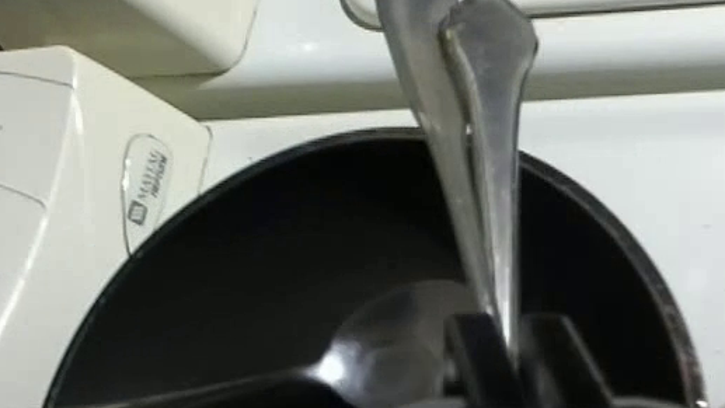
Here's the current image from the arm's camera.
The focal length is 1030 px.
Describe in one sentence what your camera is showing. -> Shiny metal utensils, including a spoon, are seen at a round black container near white Maytag-branded appliance surfaces.
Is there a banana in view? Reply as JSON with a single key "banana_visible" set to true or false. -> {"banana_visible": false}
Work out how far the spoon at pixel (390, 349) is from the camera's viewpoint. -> 30.9 cm
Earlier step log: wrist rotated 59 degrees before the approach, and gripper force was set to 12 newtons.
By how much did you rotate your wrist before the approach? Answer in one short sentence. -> I rotated my wrist 59 degrees.
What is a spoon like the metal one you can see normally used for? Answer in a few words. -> Eating, stirring or scooping food
